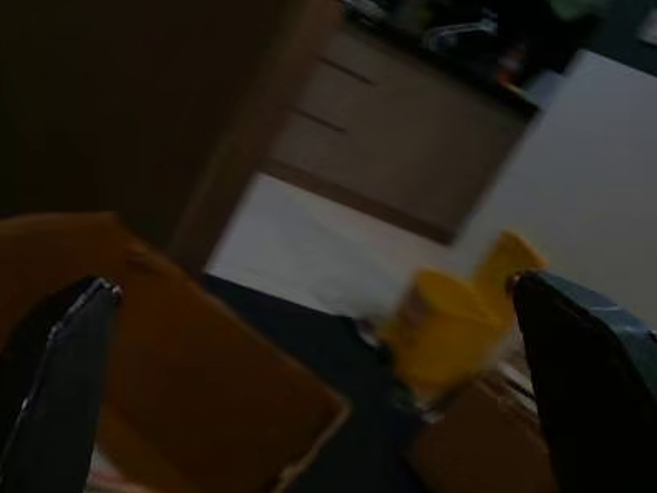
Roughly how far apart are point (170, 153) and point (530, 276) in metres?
0.685

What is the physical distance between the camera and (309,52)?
29.07 inches

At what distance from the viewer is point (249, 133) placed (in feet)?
2.507

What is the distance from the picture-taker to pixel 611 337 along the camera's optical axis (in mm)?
86

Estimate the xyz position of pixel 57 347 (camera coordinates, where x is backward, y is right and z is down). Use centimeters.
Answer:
(-8.2, -3.4, 1.3)

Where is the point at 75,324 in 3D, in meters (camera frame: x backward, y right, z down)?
(-0.089, -0.034, 0.010)

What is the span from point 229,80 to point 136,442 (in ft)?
1.275

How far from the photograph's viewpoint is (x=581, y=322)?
0.091 m

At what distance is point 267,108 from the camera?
2.478 ft

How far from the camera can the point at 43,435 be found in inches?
2.96

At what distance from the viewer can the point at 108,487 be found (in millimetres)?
518

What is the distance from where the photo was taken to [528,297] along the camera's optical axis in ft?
0.354

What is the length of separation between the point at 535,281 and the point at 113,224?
0.584 metres

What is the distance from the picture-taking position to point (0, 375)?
0.077 metres

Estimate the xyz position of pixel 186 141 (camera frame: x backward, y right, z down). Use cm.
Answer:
(-75.3, -16.1, -12.0)
